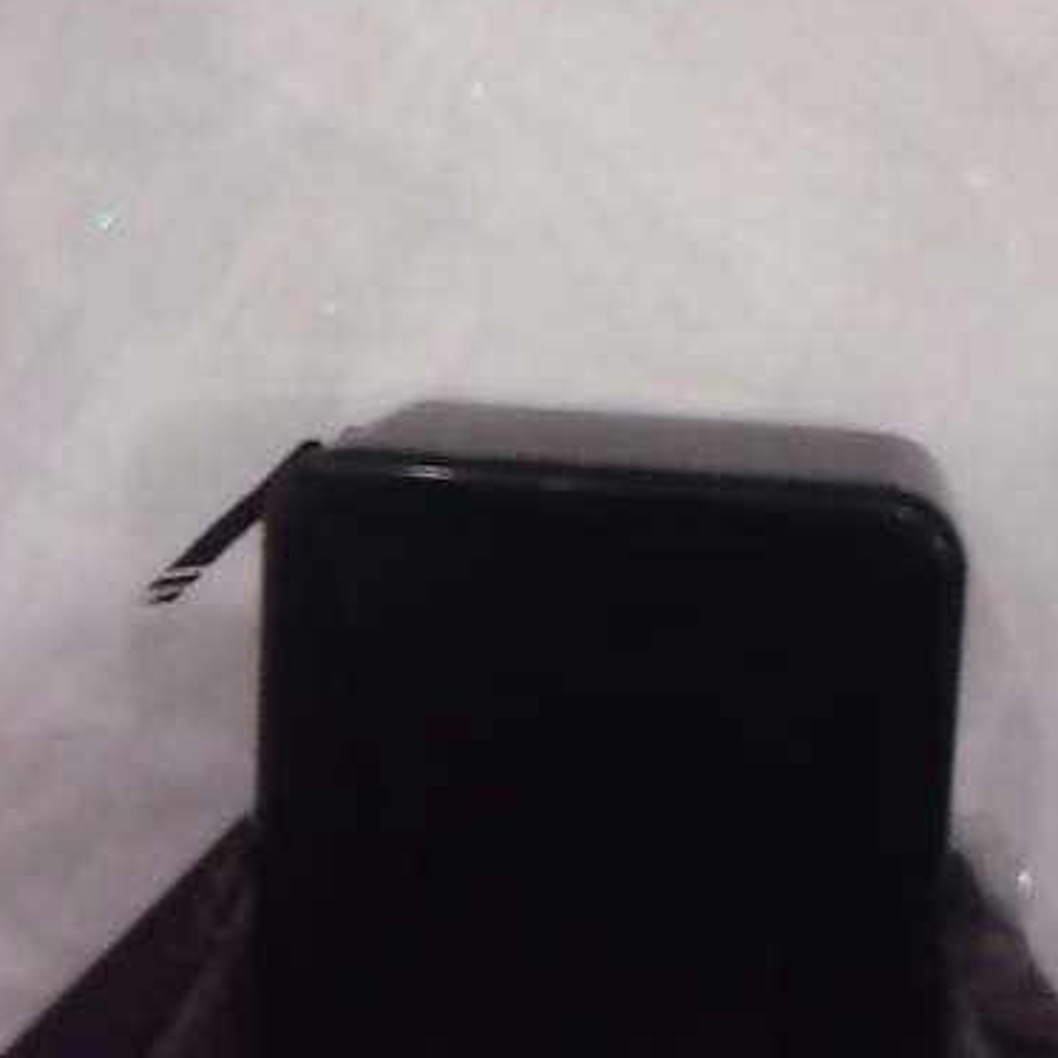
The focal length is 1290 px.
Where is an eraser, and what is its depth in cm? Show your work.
Location: (614, 747)
Opposite edges: (262, 752), (951, 765)
Apparent size = sqrt((951 - 262)^2 + (765 - 752)^2) = 689 px
Real size ≈ 5.0 cm
Depth = focal length * real size / apparent size = 1290 * 5.0 / 689 = 9.4 cm
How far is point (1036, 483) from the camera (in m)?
0.115
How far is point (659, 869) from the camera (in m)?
0.096
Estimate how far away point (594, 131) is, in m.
0.113
